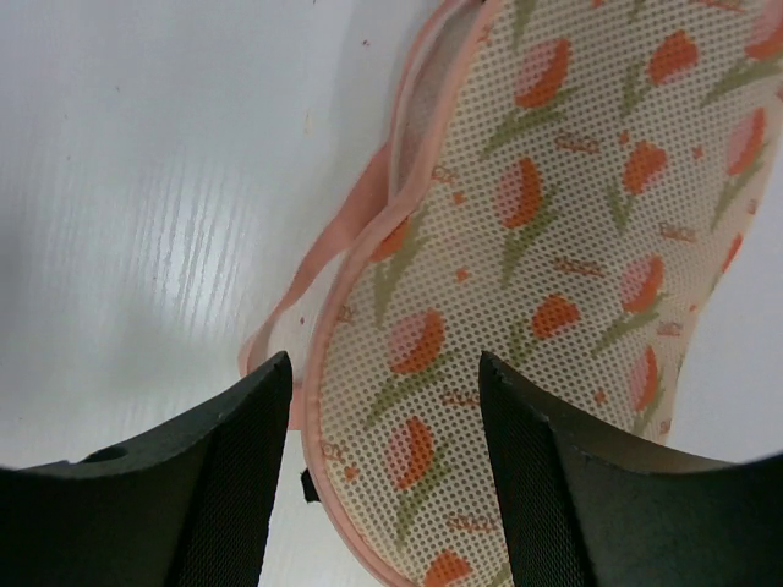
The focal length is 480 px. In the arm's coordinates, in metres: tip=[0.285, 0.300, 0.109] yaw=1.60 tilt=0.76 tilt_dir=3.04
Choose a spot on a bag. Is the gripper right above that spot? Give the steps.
Bag: at (547, 217)
Where the gripper would land: (371, 333)
Offset right in the picture ~ 0.073 m
Offset up in the picture ~ 0.047 m
Picture right, in the arm's axes = (cos(yaw), sin(yaw)) = (cos(1.60), sin(1.60)) = (-0.029, 1.000)
Picture up, in the arm's axes = (-sin(yaw), cos(yaw)) = (-1.000, -0.029)
Move = offset right * picture right + offset up * picture up = 0.073 * (-0.029, 1.000) + 0.047 * (-1.000, -0.029) = (-0.049, 0.072) m
Goal = tip + move = (0.285, 0.300) + (-0.049, 0.072) = (0.236, 0.372) m
Length of the move = sqrt((-0.049)**2 + 0.072**2) = 0.087 m
Lined up (within 0.02 m)? 0.087 >= 0.02, so no
